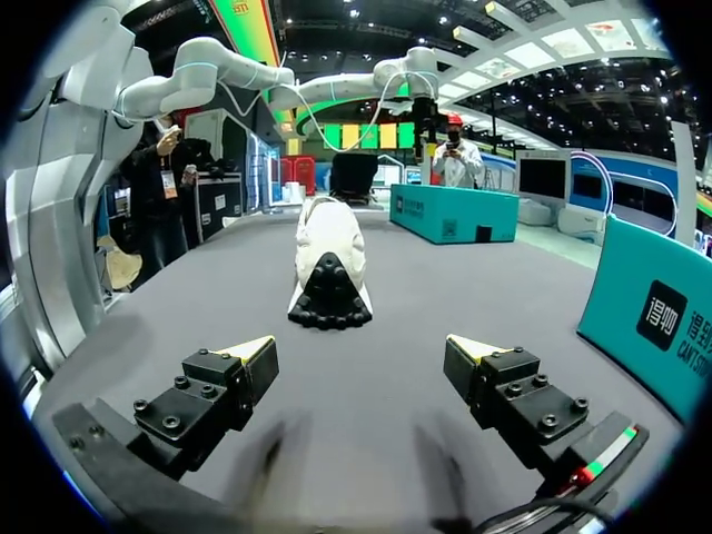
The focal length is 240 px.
the point at 468,256 depth value = 0.47 m
the point at 389,219 z distance from camera = 0.91 m
camera proximity the point at 369,236 vs the point at 315,70 = the point at 369,236
depth reading for the point at 199,172 = 1.68 m
the point at 306,88 vs the point at 305,171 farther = the point at 305,171
